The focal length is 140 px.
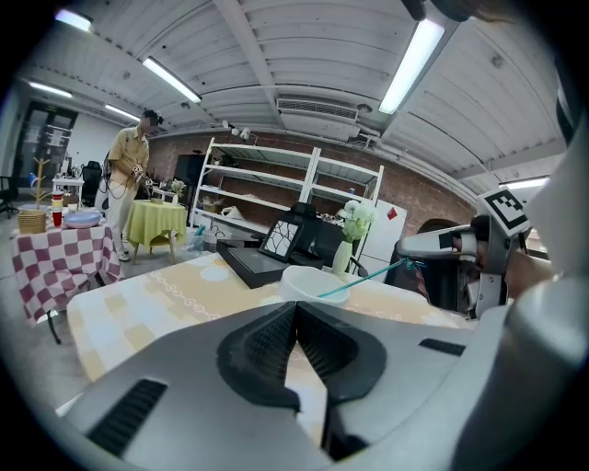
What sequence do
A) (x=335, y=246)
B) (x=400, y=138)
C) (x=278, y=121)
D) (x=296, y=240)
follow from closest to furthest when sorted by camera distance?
1. (x=296, y=240)
2. (x=335, y=246)
3. (x=400, y=138)
4. (x=278, y=121)

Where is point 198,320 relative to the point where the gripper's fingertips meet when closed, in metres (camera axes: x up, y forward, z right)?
(-0.064, 0.040, -0.141)

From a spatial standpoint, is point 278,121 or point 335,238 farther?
point 278,121

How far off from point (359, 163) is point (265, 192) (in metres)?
1.891

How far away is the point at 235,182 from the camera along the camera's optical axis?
2.673 metres

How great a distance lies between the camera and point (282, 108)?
175.5 cm

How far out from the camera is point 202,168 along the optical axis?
6.923 feet

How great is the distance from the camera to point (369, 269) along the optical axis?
6.255ft

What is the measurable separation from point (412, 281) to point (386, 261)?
1.531m

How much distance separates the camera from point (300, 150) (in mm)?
2466

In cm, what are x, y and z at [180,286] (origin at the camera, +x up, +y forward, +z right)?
(-9.1, 19.7, -20.2)

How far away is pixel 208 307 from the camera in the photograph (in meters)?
0.180

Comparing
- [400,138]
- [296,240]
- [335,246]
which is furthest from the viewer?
[400,138]

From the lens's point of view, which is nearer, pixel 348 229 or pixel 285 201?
pixel 348 229

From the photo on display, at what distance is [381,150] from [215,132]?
12.155 ft

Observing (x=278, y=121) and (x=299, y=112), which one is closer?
(x=299, y=112)

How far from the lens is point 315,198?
249.9 cm

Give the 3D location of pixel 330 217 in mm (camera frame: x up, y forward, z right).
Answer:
(234, 1792, 472)

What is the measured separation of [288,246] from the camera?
1.513ft

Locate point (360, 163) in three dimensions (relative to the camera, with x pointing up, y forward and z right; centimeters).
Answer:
(136.6, 231.9, 123.3)

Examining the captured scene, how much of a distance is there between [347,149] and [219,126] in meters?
3.044

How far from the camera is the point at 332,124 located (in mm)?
1862

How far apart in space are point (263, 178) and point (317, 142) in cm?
130.8

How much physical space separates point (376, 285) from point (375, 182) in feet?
7.150

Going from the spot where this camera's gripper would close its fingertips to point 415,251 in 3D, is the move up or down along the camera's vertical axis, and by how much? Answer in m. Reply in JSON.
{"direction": "up", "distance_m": 0.032}

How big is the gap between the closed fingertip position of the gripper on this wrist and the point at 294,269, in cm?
11.7

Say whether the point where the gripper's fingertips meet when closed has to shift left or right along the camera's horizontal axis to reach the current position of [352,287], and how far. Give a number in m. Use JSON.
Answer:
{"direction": "right", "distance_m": 0.177}
